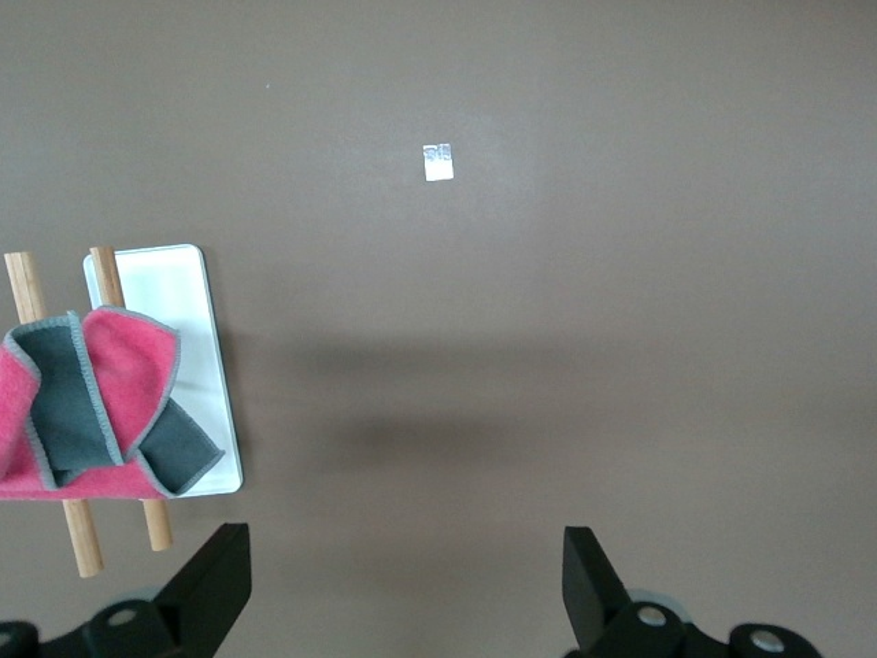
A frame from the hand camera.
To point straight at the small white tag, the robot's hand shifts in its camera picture up.
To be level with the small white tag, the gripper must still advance 32.9 cm.
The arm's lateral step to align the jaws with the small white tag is 0.6 cm right.
